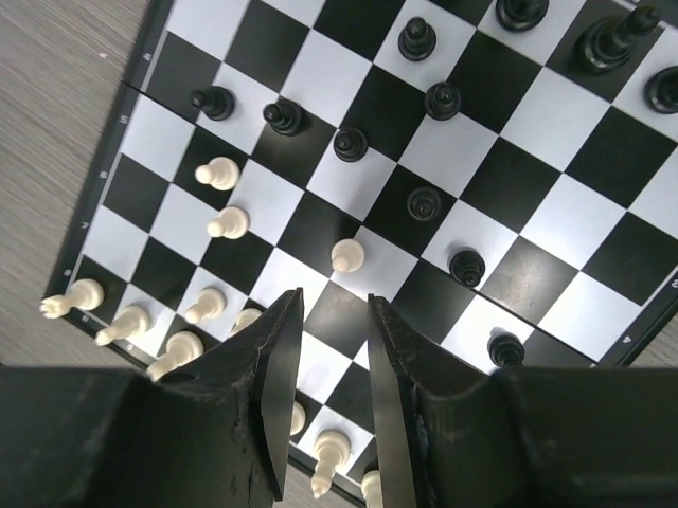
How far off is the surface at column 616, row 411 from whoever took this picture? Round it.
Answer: ~3 centimetres
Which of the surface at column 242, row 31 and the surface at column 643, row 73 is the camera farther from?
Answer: the surface at column 242, row 31
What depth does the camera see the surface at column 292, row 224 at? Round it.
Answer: ~20 centimetres
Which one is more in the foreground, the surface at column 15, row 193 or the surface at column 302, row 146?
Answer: the surface at column 302, row 146
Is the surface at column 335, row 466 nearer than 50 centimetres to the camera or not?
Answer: yes
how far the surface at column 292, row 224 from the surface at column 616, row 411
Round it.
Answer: ~18 centimetres
